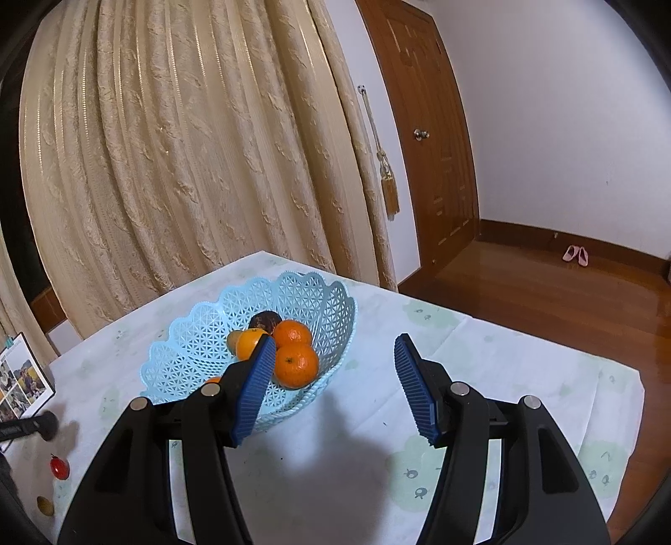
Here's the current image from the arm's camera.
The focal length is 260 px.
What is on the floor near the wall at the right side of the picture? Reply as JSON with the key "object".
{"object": "pair of pink shoes"}
Not the pixel distance, the real one: how far is the wooden floor @ (544, 302) from the spot at pixel (389, 68), in centimeters?
168 cm
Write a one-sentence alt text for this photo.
A gripper's black fingers reach over a table with a light blue basket of fruit, with a curtain and a wooden door behind.
How distant is the basket @ (201, 344) from the spot at pixel (287, 169), in centimeters?
69 cm
Find the distance between the spot at pixel (287, 169) and the camera. In centimeters, please.
80 cm
How far is the wooden floor @ (544, 302) beyond the basket @ (201, 344) as seen from the camera, in centimeters?
92 cm
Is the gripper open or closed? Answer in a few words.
It is open.
